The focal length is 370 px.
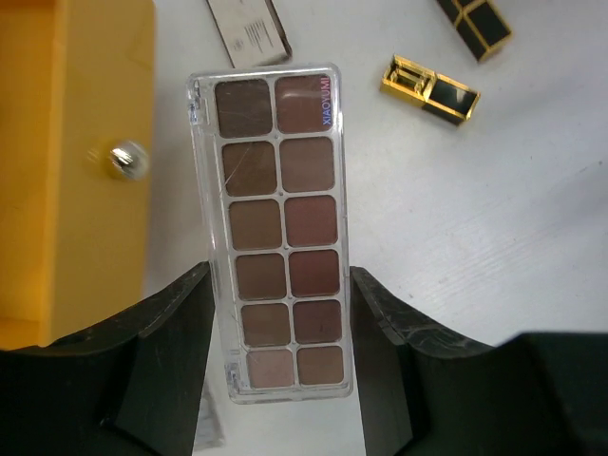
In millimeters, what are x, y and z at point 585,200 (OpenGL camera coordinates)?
(233, 25, -297)

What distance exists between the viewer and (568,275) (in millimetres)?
299

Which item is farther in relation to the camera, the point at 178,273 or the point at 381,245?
the point at 178,273

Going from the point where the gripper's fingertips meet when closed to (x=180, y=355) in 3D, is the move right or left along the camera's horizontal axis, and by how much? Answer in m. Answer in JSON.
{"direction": "left", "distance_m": 0.026}

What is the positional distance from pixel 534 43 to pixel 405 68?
11.1 centimetres

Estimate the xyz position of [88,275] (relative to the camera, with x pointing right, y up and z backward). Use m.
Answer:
(-0.101, -0.021, -0.180)

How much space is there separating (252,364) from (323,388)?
0.101ft

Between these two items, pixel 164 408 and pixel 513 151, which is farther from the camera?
pixel 513 151

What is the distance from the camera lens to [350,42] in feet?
1.042

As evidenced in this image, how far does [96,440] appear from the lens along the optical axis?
6.5 cm

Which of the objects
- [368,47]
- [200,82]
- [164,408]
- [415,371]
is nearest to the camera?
[415,371]

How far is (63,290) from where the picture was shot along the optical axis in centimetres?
16.5

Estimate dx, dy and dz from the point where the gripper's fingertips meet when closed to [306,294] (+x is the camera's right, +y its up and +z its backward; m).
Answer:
(0.009, -0.007, 0.007)

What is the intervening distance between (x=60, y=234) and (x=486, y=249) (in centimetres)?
29.8

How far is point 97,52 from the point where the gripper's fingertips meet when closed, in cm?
14.5

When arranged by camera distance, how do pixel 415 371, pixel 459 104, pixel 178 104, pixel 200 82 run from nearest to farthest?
pixel 415 371, pixel 200 82, pixel 459 104, pixel 178 104

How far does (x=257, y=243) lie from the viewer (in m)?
0.138

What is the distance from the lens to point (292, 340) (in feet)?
0.482

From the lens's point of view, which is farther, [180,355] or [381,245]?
[381,245]

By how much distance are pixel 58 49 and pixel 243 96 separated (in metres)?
0.099

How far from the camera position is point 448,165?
12.17 inches

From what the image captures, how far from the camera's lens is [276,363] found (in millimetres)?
150

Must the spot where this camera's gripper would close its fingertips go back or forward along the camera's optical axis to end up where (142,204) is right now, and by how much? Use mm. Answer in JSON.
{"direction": "forward", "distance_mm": 72}

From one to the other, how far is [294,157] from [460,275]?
0.768ft

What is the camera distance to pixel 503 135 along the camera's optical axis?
0.304 meters

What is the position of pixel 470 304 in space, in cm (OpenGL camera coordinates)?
(14.5, -6.1, -30.8)

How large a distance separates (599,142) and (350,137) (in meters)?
0.199
